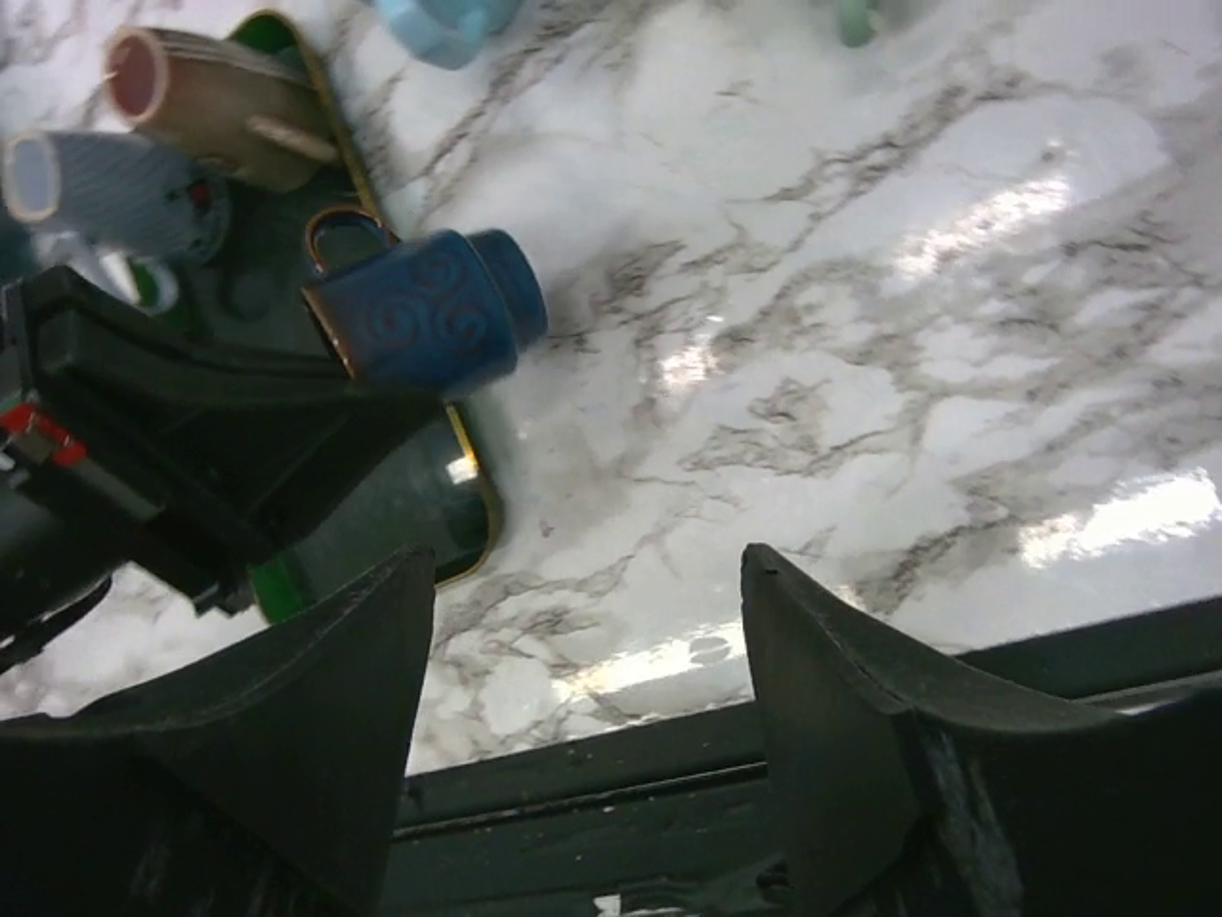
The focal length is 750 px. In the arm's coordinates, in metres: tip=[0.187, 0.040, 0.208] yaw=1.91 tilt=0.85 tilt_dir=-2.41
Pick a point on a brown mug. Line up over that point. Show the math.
Brown mug: at (239, 109)
Going straight down, the gripper lands at: (784, 463)
Gap right in the picture ≈ -0.245 m
Gap up in the picture ≈ 0.168 m
Picture right, in the arm's axes = (cos(yaw), sin(yaw)) = (cos(1.91), sin(1.91)) = (-0.333, 0.943)
Picture up, in the arm's axes = (-sin(yaw), cos(yaw)) = (-0.943, -0.333)
Move = gap right × picture right + gap up × picture up = -0.245 × (-0.333, 0.943) + 0.168 × (-0.943, -0.333) = (-0.077, -0.287) m
Goal = tip + move = (0.187, 0.040) + (-0.077, -0.287) = (0.110, -0.247) m
Distance to move = √((-0.077)² + (-0.287)²) = 0.297 m
Already lined up (within 0.02 m)? 0.297 ≥ 0.02, so no
